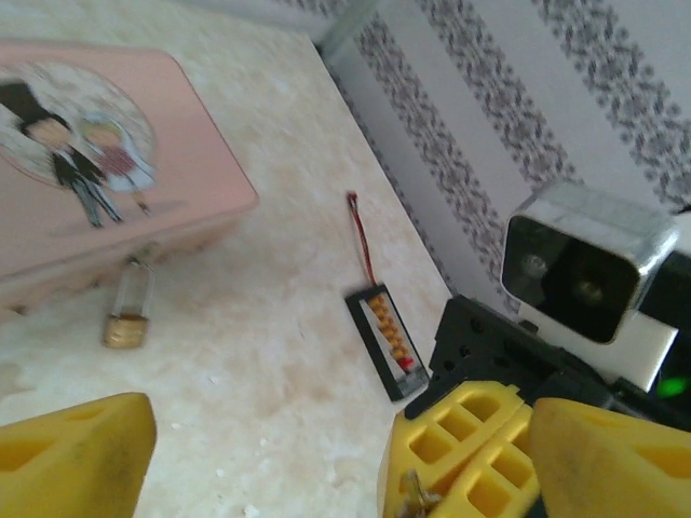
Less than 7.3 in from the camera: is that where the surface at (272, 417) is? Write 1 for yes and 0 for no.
0
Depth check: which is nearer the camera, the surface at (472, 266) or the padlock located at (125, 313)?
the padlock located at (125, 313)
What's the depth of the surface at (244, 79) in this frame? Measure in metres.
around 0.601 m
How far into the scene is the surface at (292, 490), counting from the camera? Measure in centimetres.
around 38.6 cm
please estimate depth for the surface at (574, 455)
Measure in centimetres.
around 7.7 cm
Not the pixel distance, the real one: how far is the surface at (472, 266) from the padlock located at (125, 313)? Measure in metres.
around 0.577 m
